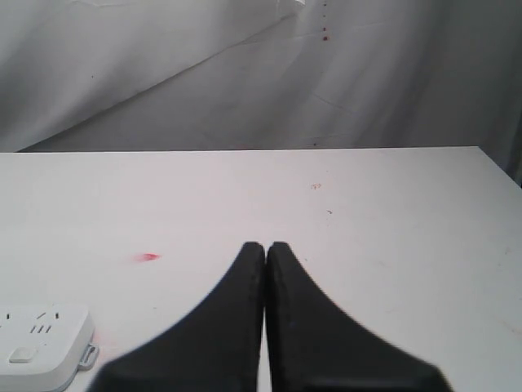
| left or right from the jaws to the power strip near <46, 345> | left |
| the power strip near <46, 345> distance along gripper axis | 0.15 meters |
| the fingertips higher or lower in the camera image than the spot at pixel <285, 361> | higher |
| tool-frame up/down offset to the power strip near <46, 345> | 0.15 meters down |
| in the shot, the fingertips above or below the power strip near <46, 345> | above |
